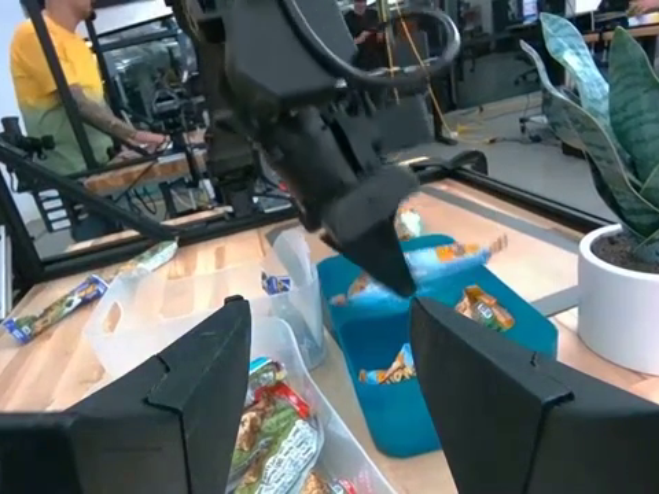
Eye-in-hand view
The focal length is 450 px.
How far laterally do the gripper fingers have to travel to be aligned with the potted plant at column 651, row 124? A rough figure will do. Right: 20 cm.
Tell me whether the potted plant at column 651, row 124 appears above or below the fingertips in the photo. Above.
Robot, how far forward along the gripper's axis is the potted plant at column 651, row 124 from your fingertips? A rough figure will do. 18 cm.
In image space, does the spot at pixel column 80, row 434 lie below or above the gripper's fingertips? Below.
